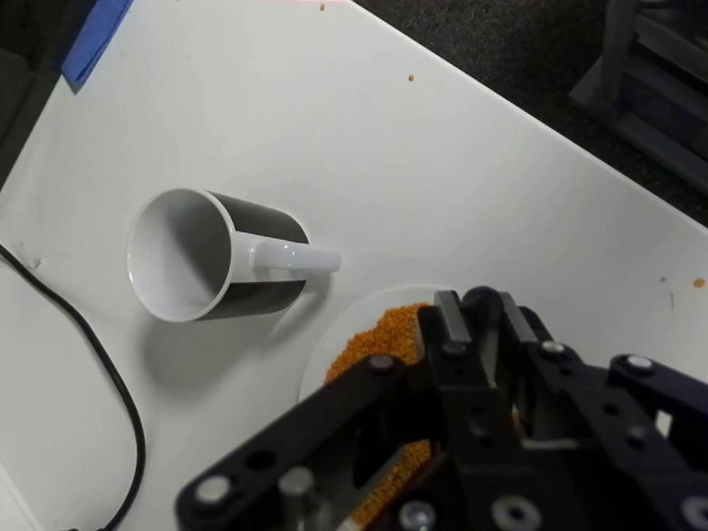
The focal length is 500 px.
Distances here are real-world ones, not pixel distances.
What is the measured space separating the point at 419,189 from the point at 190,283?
0.182m

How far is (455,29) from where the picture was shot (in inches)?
50.19

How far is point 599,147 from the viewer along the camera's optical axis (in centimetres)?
112.6

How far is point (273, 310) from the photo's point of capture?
1.292ft

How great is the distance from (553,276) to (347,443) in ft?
0.860

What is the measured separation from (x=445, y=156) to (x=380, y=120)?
0.059m

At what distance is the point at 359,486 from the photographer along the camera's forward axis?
0.109 metres

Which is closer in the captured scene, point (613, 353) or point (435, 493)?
point (435, 493)

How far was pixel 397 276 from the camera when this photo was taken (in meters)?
0.369

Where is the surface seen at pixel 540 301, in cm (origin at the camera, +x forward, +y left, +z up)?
(32.8, -12.4, -2.4)

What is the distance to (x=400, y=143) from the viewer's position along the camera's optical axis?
1.221ft

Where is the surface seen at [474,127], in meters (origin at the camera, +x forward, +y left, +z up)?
(0.350, -0.085, 0.096)

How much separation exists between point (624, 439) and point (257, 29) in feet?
1.412

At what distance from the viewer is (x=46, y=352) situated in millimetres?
512

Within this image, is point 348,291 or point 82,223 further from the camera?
point 82,223

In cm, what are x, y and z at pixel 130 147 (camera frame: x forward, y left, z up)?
(47.9, 20.7, 11.0)

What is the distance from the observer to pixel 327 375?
37.8 cm

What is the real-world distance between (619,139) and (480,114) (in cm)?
93.2

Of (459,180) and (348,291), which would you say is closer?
(459,180)

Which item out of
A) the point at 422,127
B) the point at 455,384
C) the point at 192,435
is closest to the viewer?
the point at 455,384

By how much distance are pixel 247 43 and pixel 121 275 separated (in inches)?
9.38

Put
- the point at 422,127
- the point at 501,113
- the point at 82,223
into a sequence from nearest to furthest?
the point at 501,113 < the point at 422,127 < the point at 82,223

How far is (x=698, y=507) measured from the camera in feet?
0.222
